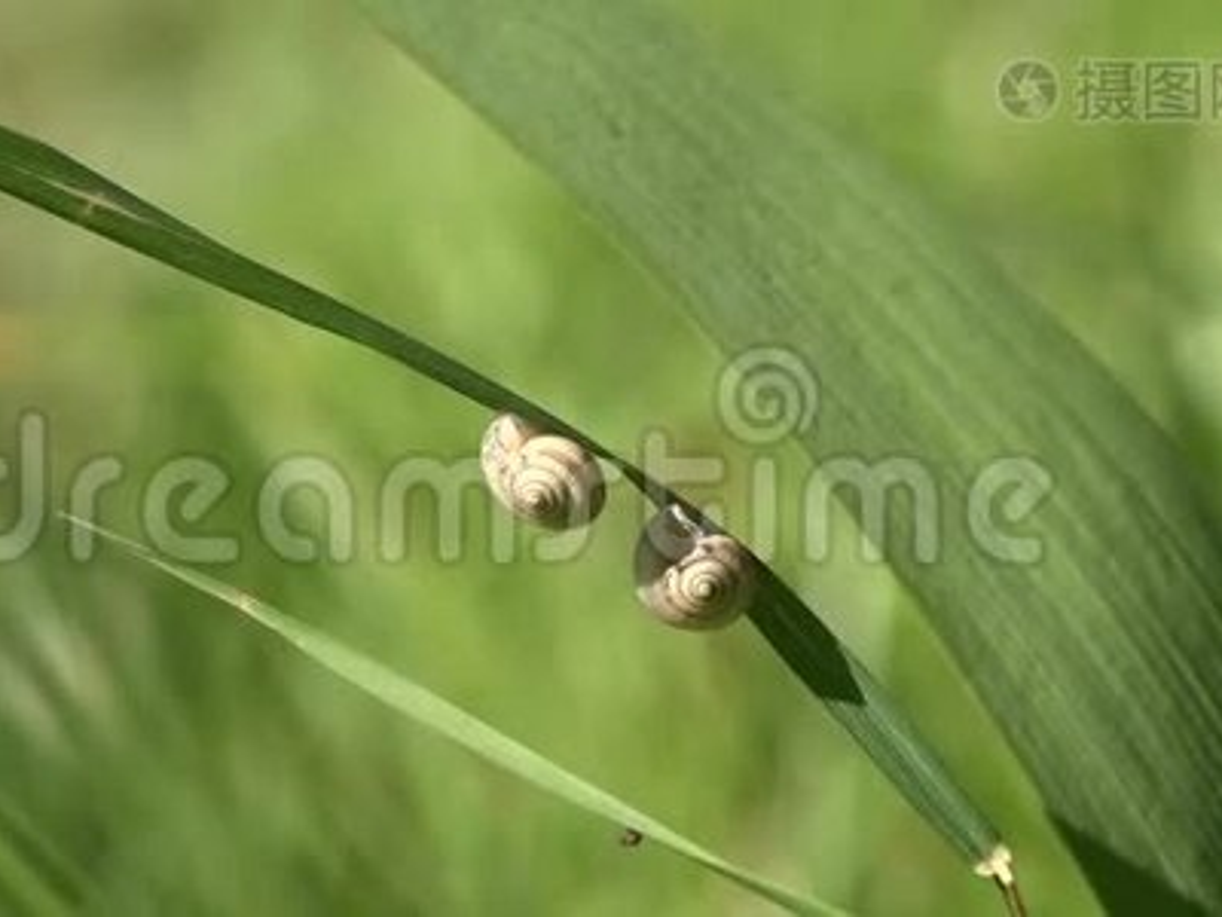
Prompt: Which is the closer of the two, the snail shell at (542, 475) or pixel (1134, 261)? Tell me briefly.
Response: The snail shell at (542, 475), I think.

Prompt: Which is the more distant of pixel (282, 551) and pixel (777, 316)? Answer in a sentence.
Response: Pixel (282, 551) is farther.

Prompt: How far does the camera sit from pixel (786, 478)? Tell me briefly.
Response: Approximately 60.1 cm.

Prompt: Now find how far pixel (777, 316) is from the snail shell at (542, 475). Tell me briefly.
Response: Just about 3.2 cm.

